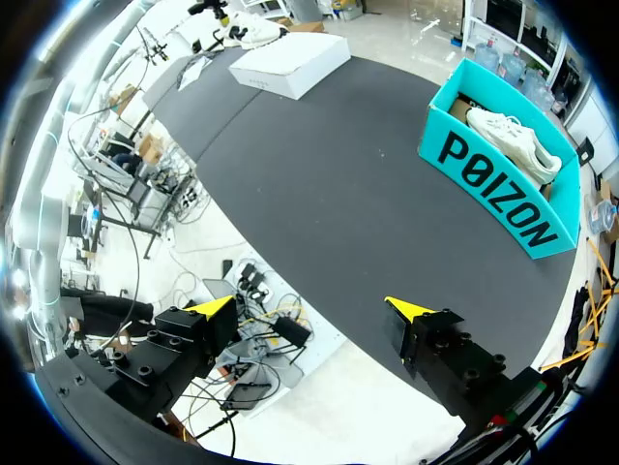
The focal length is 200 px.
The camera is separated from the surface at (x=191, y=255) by 1.514 m.
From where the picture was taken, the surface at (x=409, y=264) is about 0.361 m away.
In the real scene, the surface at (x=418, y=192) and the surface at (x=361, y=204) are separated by 0.128 m, point to point.
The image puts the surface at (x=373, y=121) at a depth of 0.452 m.
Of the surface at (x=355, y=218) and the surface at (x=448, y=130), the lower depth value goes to the surface at (x=448, y=130).
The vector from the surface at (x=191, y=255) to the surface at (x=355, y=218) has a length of 1.575 m.
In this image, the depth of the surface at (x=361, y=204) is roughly 0.416 m.
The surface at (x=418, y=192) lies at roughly 0.385 m from the camera.
